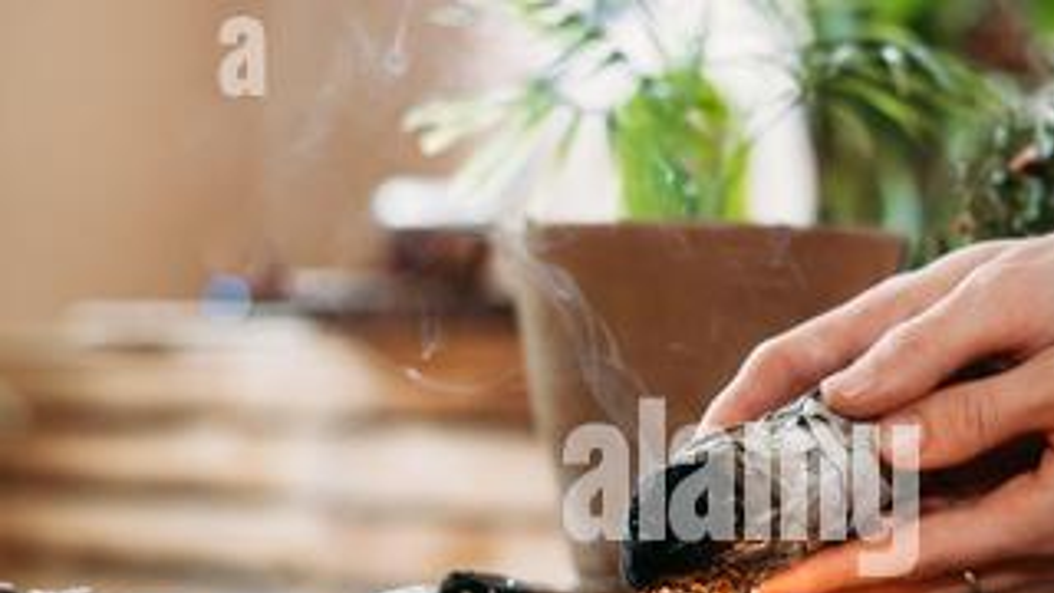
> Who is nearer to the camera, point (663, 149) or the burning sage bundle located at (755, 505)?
burning sage bundle located at (755, 505)
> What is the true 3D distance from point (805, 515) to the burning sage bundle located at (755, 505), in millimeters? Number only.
18
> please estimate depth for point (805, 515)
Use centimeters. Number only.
73
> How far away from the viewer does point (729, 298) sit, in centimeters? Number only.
87
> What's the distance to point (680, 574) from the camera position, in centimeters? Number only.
72
